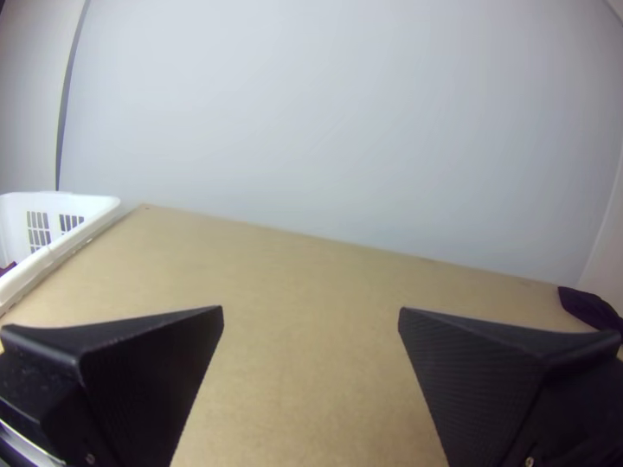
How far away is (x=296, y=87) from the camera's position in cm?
59.1

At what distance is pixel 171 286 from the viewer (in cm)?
31.6

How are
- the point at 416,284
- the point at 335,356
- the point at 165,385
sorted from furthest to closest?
the point at 416,284
the point at 335,356
the point at 165,385

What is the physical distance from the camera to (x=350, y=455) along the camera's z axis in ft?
0.572

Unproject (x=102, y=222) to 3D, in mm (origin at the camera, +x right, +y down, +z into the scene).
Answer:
(-329, -19, 387)

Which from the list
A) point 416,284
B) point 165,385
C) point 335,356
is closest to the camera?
point 165,385

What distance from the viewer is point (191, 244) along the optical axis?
42.0 centimetres

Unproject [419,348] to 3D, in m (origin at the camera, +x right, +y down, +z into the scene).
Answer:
(0.037, 0.039, 0.092)

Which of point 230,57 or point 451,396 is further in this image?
point 230,57

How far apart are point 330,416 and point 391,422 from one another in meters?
0.054

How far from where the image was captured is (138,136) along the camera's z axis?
60.1 centimetres

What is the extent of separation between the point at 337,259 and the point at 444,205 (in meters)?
0.376

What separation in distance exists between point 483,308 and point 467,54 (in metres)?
0.595

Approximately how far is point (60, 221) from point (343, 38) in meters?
0.719

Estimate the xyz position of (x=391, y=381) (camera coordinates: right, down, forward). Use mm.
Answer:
(78, 144, 258)

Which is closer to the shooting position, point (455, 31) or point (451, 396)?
point (451, 396)

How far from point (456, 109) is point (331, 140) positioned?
1.055 ft

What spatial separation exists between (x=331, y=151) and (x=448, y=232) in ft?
1.216

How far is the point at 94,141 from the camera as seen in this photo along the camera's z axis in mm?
593

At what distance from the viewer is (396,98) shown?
0.607m

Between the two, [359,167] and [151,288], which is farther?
[359,167]

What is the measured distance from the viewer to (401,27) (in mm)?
548

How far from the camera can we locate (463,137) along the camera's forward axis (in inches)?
25.29
